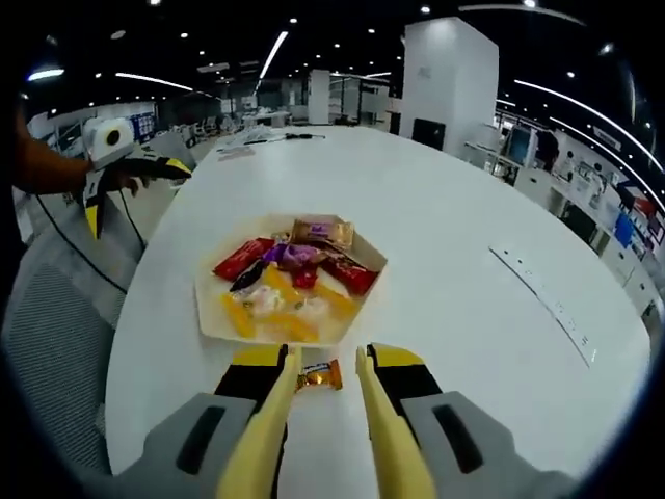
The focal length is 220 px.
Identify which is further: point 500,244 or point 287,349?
point 500,244

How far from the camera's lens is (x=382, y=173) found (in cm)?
58.1

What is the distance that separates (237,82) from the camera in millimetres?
4386

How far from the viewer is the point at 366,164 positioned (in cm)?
64.4

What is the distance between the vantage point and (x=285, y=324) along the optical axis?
0.587 ft

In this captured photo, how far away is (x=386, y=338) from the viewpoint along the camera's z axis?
19.3 centimetres

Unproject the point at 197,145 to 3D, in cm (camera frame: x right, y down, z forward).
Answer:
(-388.5, -312.2, 508.0)

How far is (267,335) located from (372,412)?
0.134m

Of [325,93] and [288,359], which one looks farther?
[325,93]

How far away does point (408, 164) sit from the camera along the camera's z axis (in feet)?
2.255

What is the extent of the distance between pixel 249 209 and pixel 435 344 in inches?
14.63

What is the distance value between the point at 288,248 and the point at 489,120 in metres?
3.529

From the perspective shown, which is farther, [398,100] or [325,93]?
[325,93]

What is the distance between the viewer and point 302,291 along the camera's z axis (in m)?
0.218

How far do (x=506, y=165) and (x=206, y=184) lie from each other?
3.854 m

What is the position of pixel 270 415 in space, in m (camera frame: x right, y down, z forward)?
(-0.018, 0.050, 0.051)

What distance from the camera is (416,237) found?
0.330 metres

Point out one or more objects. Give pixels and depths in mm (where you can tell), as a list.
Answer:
- large white table (448,239): 329 mm
- long flat white strip (546,301)
- single small orange-wrapped candy (320,375): 156 mm
